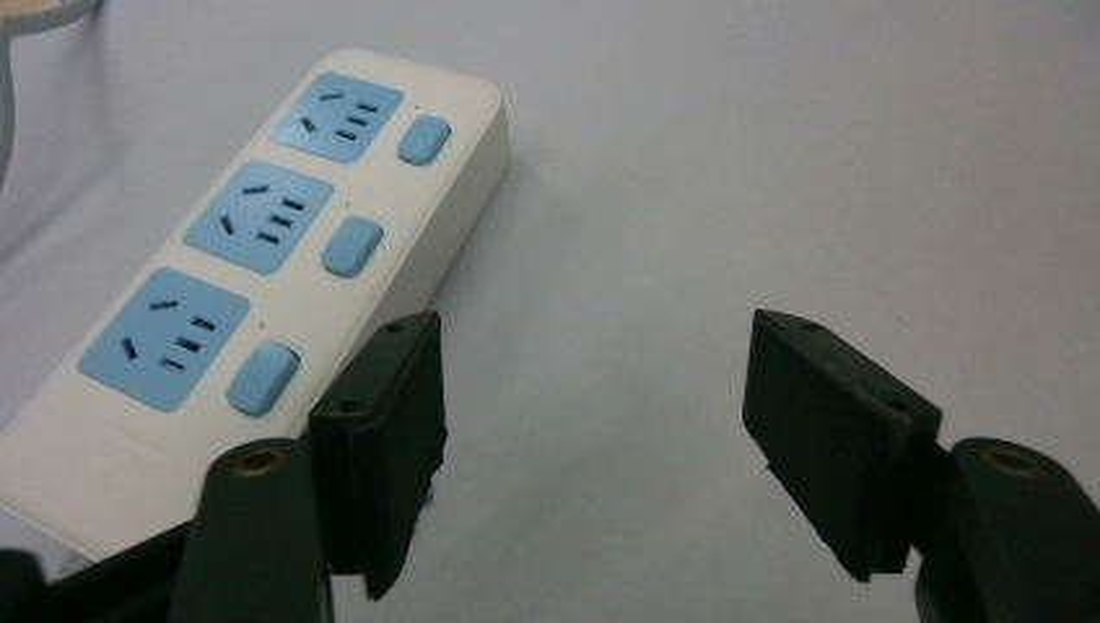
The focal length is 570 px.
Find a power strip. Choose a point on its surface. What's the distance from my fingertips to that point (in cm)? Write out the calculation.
Where the fingertips would meet: at (598, 349), depth ≈ 11.4 cm
Power strip: at (271, 247), depth ≈ 15.9 cm
Forward = object depth − fingertip depth = 15.9 − 11.4 = 4.5 cm
Right of the fingertips ≈ -8.9 cm
Down from the fingertips ≈ -2.6 cm
Total distance = √(forward² + right² + down²) = √(4.5² + (-8.9)² + (-2.6)²) = 10.3 cm
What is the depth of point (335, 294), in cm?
15.1
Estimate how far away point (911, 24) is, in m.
0.234
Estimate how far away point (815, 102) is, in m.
0.214
